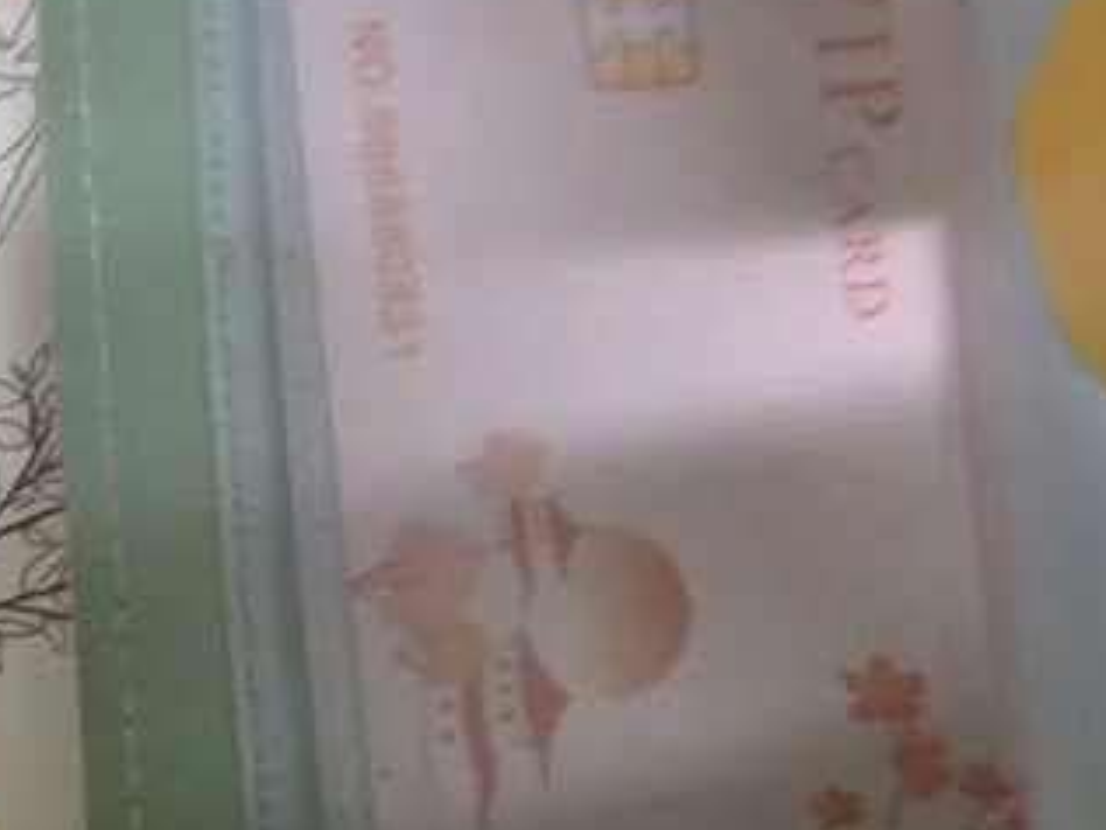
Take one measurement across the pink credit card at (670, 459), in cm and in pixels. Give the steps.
Physical size ≈ 4.8 cm
Opposite edges: (335, 486), (959, 436)
Size in pixels = √((959 − 335)² + (486 − 436)²) = 626 px
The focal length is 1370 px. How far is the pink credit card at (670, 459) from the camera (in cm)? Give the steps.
Distance = focal length × physical size ÷ size in pixels = 1370 × 4.8 ÷ 626 = 10.5 cm
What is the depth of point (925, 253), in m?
0.109
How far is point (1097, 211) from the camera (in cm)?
6.9
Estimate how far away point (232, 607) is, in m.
0.105
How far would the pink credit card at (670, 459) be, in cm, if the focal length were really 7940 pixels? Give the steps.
Distance = focal length × physical size ÷ size in pixels = 7940 × 4.8 ÷ 626 = 60.9 cm
